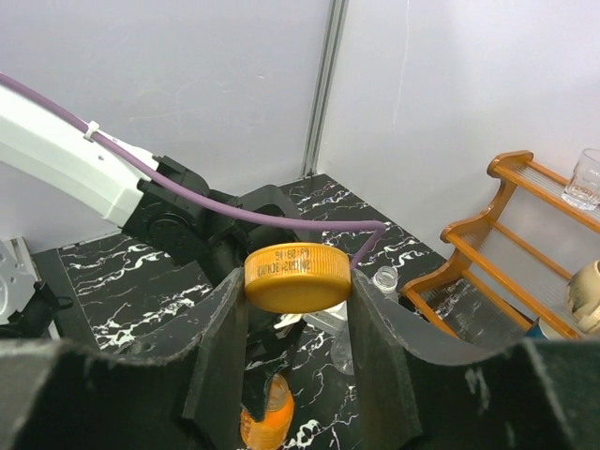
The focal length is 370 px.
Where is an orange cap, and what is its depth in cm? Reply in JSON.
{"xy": [296, 277], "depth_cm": 11.9}
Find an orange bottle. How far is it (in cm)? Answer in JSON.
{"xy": [265, 435], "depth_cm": 43.7}
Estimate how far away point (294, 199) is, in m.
0.969
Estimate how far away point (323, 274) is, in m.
0.121
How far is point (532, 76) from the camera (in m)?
0.611
